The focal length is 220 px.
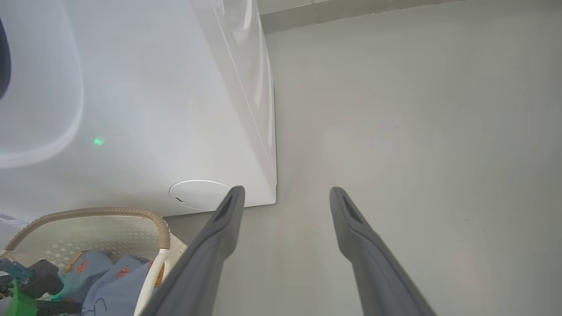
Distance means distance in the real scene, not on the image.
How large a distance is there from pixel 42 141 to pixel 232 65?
24.5 centimetres

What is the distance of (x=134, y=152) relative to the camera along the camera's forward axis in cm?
23.6

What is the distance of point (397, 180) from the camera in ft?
1.214

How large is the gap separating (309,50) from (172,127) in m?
0.576

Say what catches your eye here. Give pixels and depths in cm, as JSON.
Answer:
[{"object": "washing machine", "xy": [153, 109], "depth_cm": 19.0}]

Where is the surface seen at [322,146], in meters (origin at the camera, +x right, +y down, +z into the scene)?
(0.086, -0.023, 0.443)

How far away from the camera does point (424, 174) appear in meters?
0.367

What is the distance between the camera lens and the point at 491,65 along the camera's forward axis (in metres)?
0.487

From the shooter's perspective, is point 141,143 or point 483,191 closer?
point 141,143

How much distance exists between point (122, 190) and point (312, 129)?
36.2cm

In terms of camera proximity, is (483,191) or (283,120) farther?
(283,120)

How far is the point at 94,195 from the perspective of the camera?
31.1 centimetres

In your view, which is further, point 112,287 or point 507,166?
point 507,166

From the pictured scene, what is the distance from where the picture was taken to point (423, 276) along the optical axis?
0.283 metres

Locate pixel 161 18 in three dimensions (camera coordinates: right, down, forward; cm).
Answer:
(-7.6, -8.9, 13.2)

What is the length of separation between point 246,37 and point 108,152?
0.218 meters

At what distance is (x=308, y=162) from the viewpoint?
1.396ft

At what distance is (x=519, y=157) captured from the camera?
348mm
